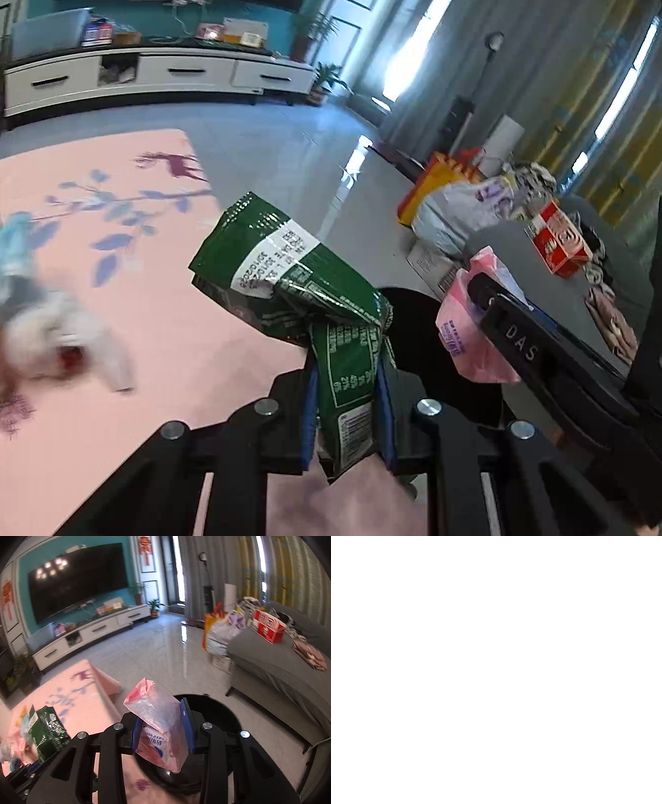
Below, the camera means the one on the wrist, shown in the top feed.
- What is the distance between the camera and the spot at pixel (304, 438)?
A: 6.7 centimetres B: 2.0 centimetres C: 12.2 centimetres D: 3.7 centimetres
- A: 6.7 centimetres
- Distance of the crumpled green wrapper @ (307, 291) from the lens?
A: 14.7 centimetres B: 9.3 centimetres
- B: 9.3 centimetres
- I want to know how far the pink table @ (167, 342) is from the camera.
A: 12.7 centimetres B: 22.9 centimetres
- B: 22.9 centimetres
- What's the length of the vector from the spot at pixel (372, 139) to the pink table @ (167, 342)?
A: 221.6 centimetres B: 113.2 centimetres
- A: 221.6 centimetres
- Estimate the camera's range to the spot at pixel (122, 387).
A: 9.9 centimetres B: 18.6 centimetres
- B: 18.6 centimetres
